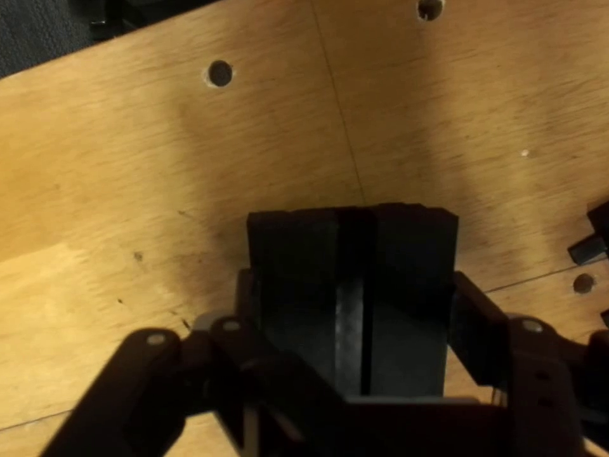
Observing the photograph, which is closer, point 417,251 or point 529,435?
point 529,435

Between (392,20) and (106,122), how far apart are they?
11.4 centimetres

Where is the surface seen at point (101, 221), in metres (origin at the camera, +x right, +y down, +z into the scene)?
(-0.084, -0.003, 0.186)

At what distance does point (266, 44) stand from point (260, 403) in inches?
5.14

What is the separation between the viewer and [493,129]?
0.19 m

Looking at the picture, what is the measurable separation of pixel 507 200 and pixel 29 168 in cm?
19.3

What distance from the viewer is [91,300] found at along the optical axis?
0.20 meters

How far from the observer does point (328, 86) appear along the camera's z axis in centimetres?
17.9

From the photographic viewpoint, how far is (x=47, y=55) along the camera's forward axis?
96.5cm

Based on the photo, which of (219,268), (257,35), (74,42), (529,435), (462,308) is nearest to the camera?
(529,435)

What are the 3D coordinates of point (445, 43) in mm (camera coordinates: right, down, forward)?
(52, -69, 178)

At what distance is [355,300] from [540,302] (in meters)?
0.10

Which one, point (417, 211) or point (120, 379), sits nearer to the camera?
point (120, 379)

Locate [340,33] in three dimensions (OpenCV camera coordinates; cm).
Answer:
(1.3, -7.2, 17.4)

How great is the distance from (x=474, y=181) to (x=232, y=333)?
0.407ft

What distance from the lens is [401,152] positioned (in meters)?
0.19

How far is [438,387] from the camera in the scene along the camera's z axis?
16.6cm

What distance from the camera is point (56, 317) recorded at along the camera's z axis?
0.643ft

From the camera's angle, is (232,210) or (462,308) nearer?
(462,308)

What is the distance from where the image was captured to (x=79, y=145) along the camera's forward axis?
177 mm

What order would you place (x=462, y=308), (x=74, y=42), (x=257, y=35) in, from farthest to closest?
(x=74, y=42), (x=257, y=35), (x=462, y=308)

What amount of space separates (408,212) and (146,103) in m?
0.11

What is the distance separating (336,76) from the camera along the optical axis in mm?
178
